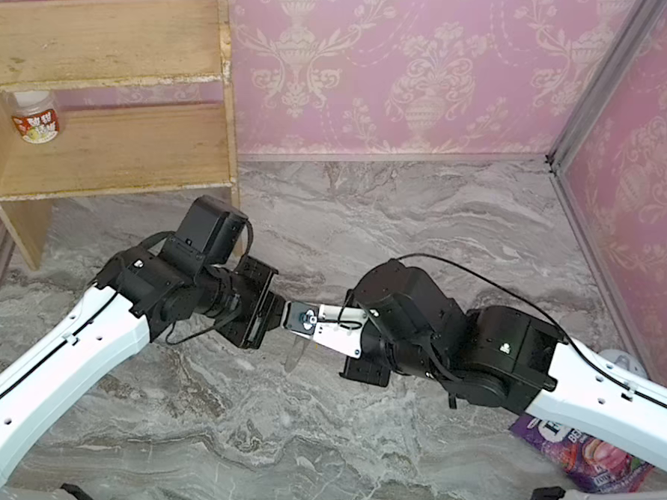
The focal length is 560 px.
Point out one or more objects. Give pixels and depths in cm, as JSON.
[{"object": "wooden two-tier shelf", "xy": [97, 96], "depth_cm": 115.7}]
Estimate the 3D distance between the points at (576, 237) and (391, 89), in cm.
47.0
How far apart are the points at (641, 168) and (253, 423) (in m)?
0.832
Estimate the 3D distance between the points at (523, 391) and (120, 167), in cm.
68.9
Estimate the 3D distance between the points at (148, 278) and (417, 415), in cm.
55.3
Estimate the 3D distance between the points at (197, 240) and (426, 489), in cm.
52.8
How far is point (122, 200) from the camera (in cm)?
116.5
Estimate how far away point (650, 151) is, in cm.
99.6
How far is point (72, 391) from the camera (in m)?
0.475
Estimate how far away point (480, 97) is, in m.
1.154
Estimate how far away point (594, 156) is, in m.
1.154
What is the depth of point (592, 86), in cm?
110.8
